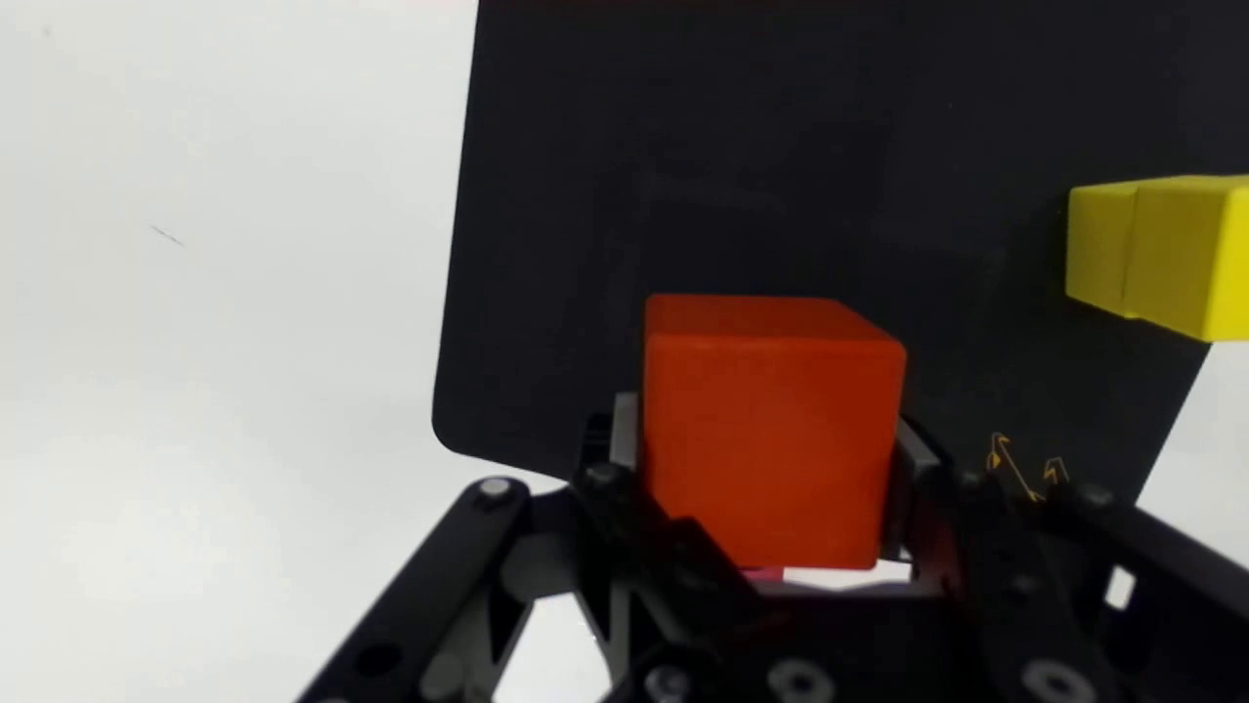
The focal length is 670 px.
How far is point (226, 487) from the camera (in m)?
0.41
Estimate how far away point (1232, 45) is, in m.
0.28
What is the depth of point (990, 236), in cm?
31.4
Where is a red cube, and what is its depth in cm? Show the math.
Pixel: (770, 438)
Opposite edges: (642, 429), (894, 439)
Span in the image = sqrt((894 - 642)^2 + (439 - 429)^2) = 252 px
Physical span ≈ 5.3 cm
Distance from the camera = focal length * physical span / span in the image = 670 * 5.3 / 252 = 14.1 cm
